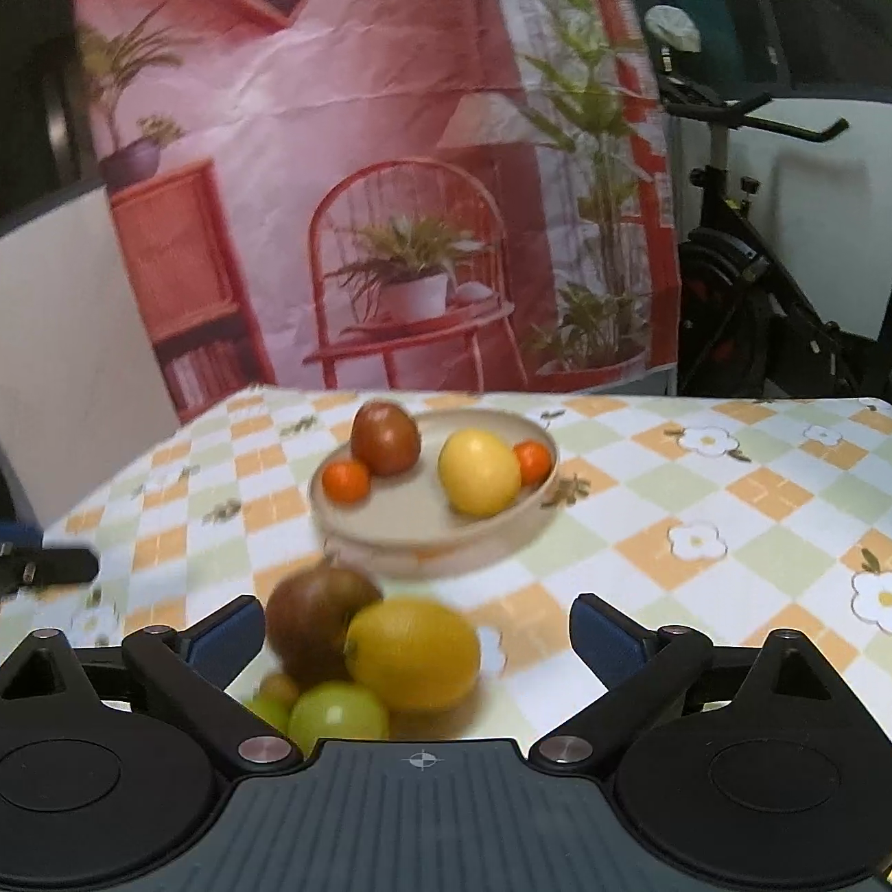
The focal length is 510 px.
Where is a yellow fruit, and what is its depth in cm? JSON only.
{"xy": [412, 651], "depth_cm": 20.9}
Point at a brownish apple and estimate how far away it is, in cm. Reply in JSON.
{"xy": [317, 617], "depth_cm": 23.9}
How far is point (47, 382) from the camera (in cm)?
105.7
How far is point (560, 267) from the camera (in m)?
1.05
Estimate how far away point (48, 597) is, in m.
0.37
